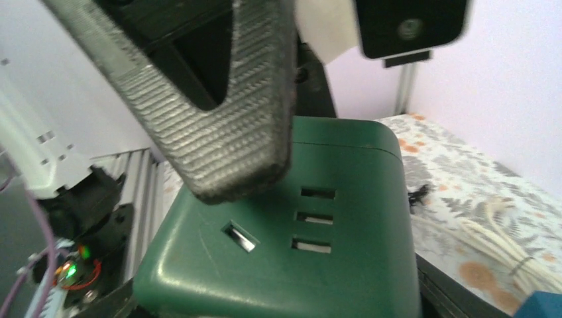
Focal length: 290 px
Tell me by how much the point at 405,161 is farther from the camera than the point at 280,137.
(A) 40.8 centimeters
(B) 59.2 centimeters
(B) 59.2 centimeters
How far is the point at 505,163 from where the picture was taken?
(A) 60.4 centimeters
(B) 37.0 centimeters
(A) 60.4 centimeters
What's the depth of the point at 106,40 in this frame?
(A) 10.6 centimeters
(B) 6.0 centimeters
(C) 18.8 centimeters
(B) 6.0 centimeters
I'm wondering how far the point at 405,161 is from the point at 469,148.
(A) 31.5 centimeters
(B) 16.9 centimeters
(B) 16.9 centimeters
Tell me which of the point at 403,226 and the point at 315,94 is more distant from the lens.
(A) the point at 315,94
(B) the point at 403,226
(A) the point at 315,94
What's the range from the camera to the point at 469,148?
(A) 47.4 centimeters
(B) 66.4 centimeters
(B) 66.4 centimeters
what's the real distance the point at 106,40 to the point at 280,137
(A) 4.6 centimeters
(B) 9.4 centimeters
(A) 4.6 centimeters
